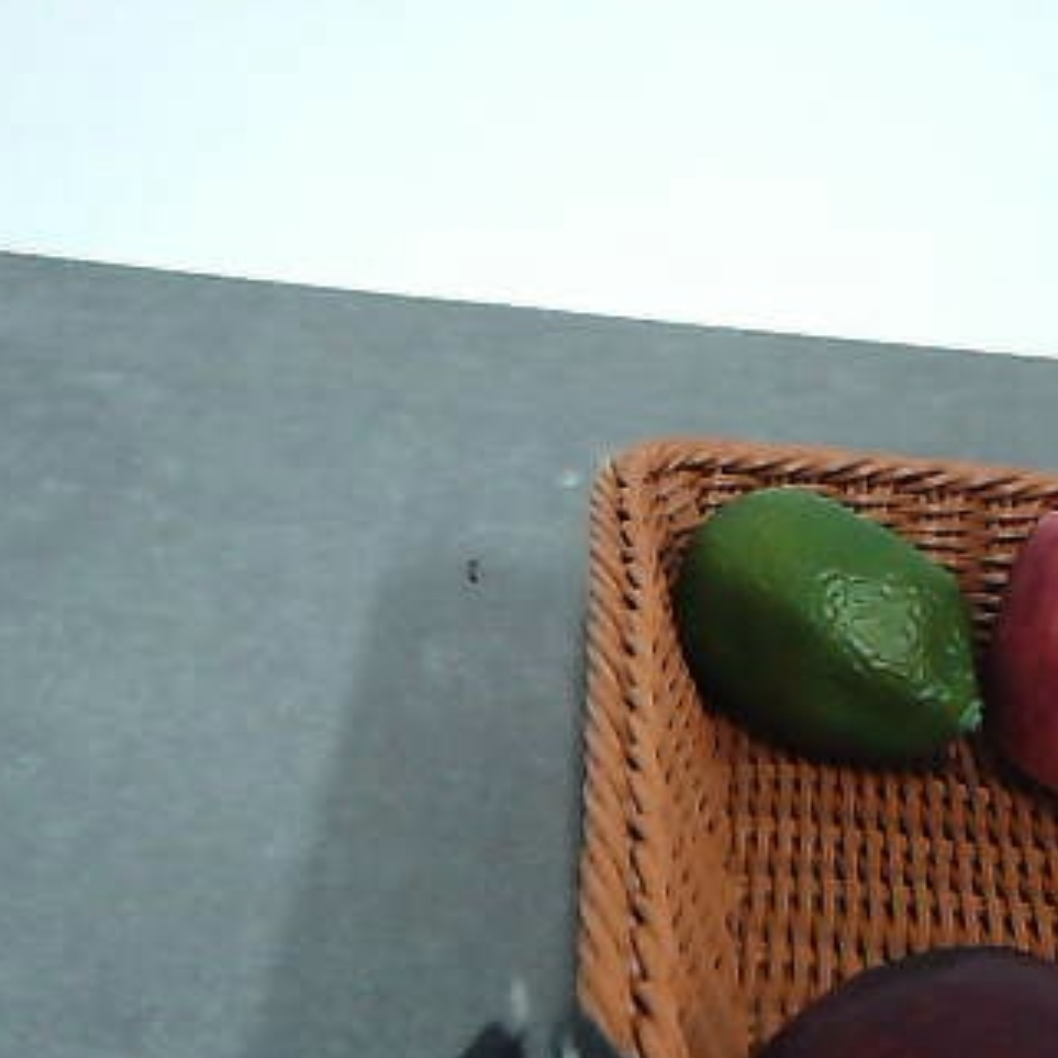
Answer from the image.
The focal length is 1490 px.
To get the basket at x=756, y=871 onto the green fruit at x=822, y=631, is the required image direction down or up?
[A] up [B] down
A
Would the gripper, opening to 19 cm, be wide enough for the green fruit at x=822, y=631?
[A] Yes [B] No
A
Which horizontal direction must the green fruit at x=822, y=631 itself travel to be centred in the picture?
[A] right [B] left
B
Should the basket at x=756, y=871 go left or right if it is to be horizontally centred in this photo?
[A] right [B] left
B
